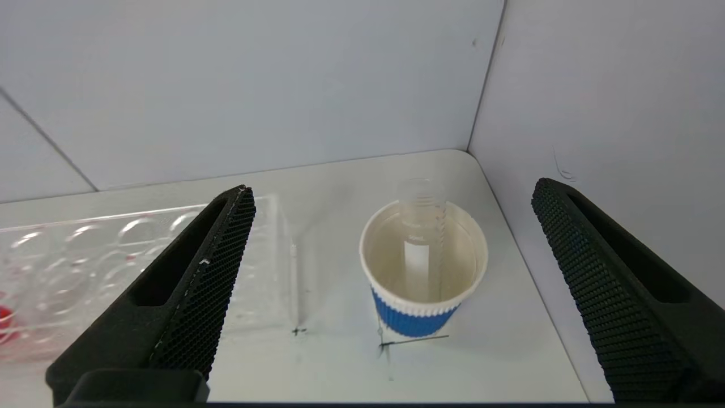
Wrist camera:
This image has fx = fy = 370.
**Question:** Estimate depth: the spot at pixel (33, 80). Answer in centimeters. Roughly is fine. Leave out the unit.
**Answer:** 28

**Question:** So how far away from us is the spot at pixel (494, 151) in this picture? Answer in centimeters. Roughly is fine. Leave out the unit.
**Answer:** 35

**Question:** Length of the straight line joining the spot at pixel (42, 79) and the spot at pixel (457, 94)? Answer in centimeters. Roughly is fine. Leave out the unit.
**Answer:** 34

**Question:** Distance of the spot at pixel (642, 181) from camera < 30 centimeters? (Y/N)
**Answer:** Y

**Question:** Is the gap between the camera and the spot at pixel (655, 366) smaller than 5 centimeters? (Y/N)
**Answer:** N

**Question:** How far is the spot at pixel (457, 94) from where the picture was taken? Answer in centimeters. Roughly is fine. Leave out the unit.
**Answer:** 35

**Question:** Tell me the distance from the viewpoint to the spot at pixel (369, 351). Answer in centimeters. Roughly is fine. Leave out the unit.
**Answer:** 28

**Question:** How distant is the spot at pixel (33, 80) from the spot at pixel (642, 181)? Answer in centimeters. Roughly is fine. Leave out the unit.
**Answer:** 42

